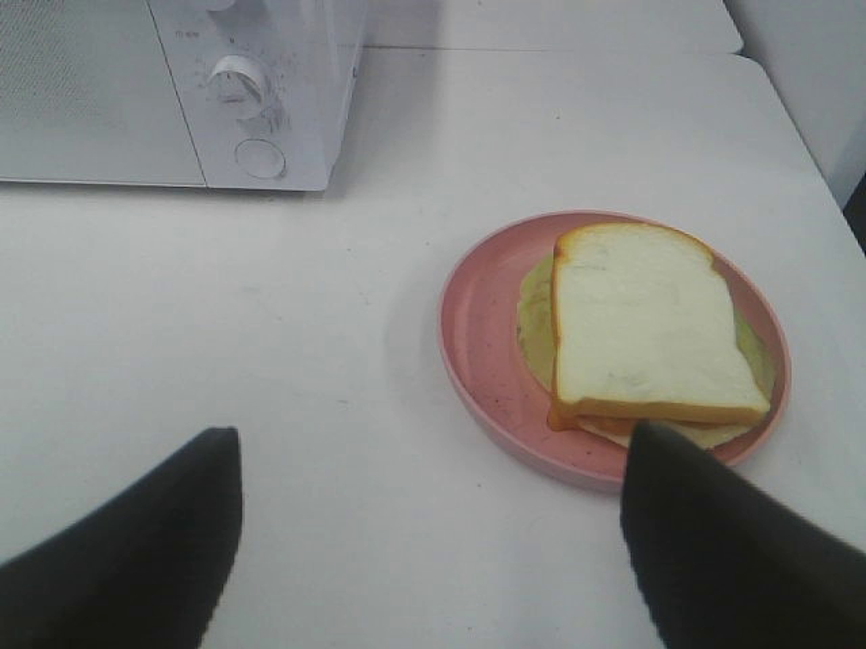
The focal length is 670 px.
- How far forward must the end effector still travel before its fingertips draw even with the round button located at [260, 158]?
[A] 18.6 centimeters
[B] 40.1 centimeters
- B
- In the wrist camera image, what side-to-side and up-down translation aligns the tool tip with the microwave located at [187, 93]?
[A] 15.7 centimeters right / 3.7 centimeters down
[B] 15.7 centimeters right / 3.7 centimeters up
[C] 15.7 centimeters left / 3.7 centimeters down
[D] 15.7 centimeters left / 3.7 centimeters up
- D
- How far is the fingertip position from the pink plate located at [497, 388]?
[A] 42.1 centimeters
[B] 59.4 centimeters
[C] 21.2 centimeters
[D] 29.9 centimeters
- D
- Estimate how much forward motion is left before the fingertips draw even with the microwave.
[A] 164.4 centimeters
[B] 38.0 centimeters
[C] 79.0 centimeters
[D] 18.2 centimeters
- B
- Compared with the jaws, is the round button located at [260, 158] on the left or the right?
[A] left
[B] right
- A
